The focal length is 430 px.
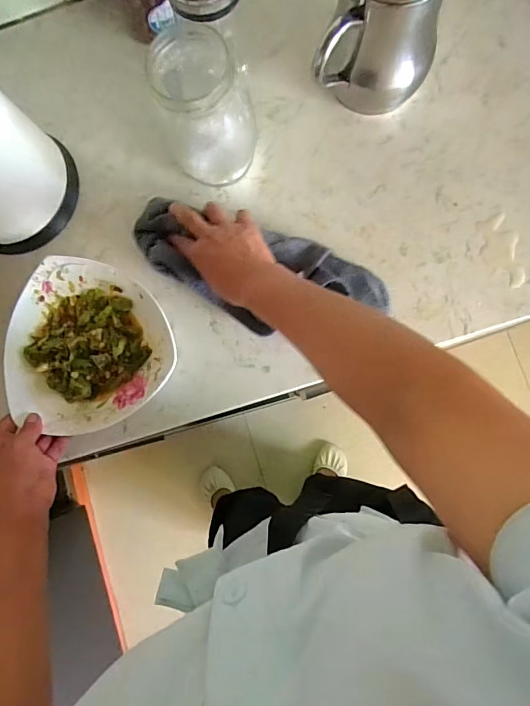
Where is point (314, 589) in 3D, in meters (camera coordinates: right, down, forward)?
(0.025, 0.121, 0.220)

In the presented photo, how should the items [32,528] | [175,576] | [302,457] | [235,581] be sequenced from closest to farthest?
[235,581], [175,576], [32,528], [302,457]

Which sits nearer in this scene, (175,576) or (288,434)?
(175,576)

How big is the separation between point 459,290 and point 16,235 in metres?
0.523

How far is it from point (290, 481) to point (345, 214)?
0.900m

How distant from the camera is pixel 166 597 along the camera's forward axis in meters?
0.342

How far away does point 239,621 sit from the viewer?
8.78 inches

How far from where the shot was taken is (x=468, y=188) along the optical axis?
1.651 ft

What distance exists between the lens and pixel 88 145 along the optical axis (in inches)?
21.68

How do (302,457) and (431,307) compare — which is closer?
(431,307)

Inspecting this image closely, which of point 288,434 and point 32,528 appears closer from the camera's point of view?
point 32,528

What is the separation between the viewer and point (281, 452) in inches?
48.79

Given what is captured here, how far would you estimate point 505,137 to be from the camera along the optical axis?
0.505 meters

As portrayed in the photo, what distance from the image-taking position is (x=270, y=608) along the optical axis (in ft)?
0.721

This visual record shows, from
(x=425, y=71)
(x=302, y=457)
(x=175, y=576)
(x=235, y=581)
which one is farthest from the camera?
(x=302, y=457)

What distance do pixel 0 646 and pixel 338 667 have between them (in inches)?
12.27

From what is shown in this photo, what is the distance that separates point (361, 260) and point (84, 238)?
343mm

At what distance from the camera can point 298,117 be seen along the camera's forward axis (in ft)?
1.731

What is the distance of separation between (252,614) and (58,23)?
0.731 m

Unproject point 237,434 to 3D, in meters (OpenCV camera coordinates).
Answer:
(-0.080, 0.237, 1.250)

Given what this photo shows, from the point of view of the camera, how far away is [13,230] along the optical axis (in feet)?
1.657

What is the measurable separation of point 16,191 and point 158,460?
917mm

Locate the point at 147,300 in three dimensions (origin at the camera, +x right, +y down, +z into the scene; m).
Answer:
(-0.133, -0.059, 0.484)
